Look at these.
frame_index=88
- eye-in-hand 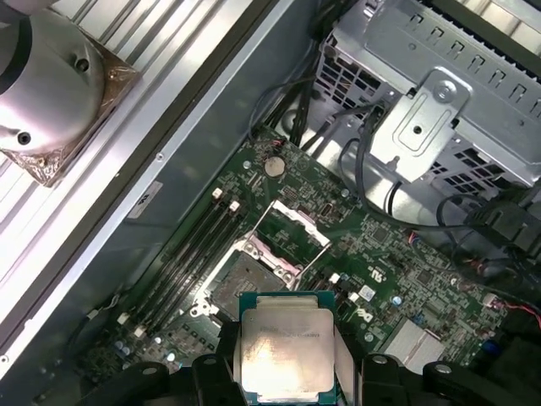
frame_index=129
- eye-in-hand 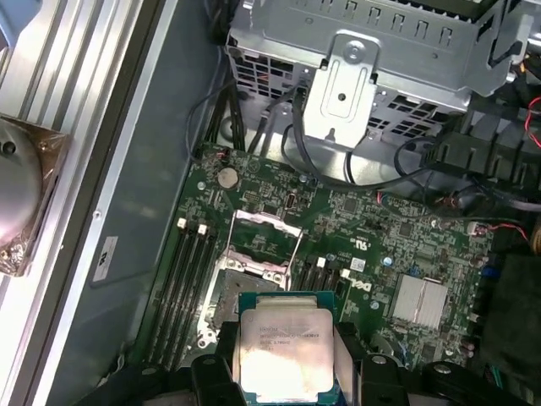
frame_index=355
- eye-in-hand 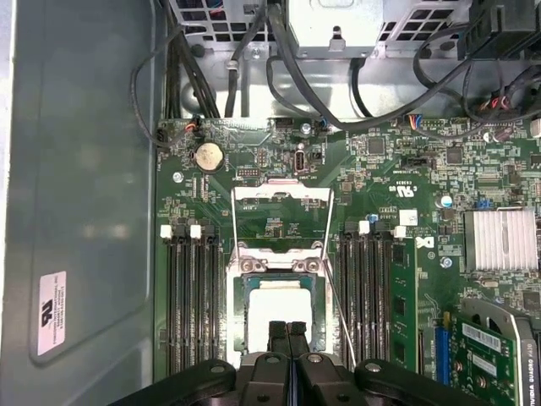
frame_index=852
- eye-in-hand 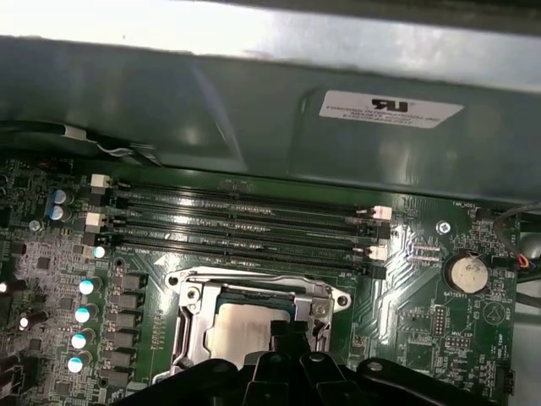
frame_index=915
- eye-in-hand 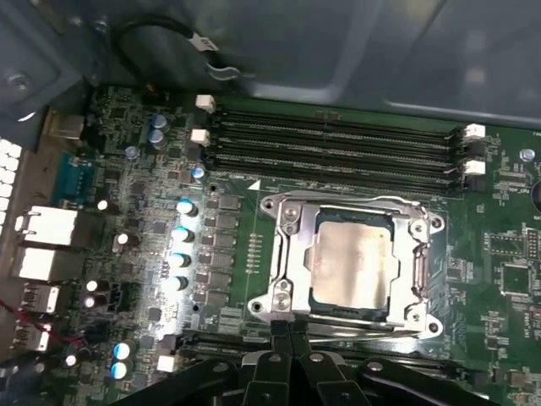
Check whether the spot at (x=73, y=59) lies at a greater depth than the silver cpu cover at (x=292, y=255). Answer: No
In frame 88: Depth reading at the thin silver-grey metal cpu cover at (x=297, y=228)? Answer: 329 millimetres
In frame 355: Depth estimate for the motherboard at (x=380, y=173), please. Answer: 246 millimetres
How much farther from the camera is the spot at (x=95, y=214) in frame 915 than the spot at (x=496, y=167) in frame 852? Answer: 62 millimetres
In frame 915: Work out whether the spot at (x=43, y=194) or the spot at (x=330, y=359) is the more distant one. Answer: The spot at (x=43, y=194)
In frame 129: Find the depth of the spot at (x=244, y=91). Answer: 346 millimetres
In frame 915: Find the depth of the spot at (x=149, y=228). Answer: 185 millimetres
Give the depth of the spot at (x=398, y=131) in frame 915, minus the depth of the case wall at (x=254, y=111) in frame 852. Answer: 104 millimetres
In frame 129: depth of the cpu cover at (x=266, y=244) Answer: 328 millimetres
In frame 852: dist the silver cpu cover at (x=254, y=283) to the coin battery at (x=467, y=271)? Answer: 115 millimetres
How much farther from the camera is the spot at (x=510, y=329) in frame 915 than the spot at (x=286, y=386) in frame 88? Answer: 24 millimetres
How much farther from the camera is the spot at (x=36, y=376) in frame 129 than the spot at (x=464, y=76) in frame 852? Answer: 136 millimetres
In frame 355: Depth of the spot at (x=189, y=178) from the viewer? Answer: 247 millimetres
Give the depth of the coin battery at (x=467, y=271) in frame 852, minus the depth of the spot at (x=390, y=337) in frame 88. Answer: -135 millimetres
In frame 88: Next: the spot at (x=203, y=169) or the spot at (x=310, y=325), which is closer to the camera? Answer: The spot at (x=310, y=325)
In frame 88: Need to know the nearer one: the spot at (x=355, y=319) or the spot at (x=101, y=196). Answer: The spot at (x=101, y=196)
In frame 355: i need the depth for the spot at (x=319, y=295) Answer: 238 millimetres
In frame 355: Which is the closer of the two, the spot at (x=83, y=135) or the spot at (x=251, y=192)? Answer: The spot at (x=83, y=135)
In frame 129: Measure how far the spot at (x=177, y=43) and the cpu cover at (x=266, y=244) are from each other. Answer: 189 millimetres
